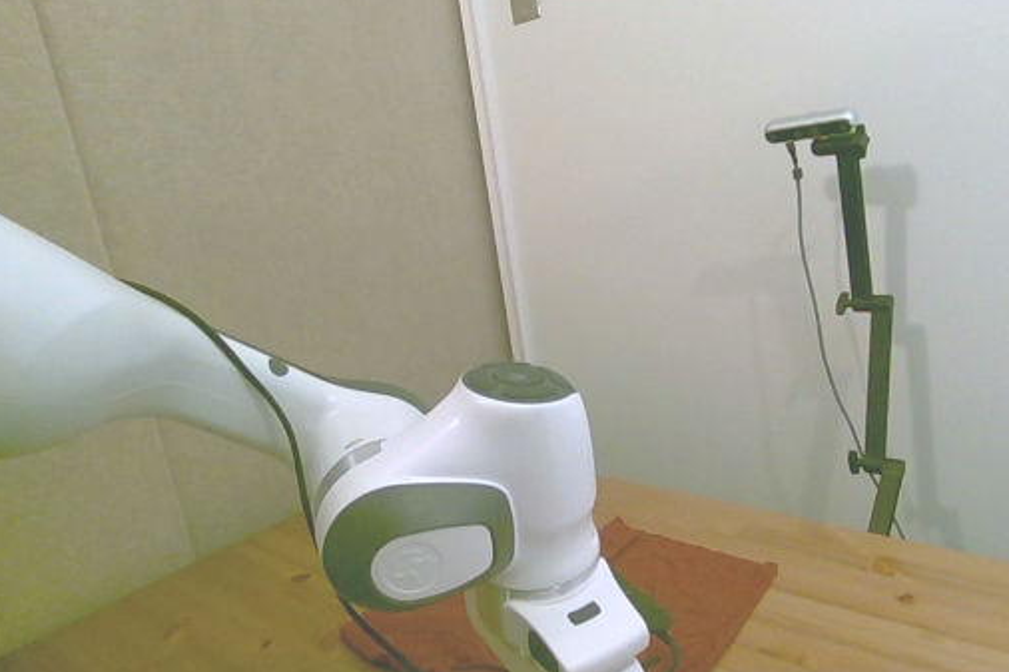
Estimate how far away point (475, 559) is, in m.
0.454
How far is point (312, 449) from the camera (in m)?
0.524
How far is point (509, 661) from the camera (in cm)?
58.8
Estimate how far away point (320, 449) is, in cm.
51.4
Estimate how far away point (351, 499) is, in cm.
43.9
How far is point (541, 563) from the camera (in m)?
0.492
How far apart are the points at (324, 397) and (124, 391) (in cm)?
14.0
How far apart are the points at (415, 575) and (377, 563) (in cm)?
2.3
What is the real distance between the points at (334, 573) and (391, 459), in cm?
7.0
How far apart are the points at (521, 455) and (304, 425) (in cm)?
16.2
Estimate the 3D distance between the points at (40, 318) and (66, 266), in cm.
3.5
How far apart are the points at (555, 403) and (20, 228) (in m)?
0.281
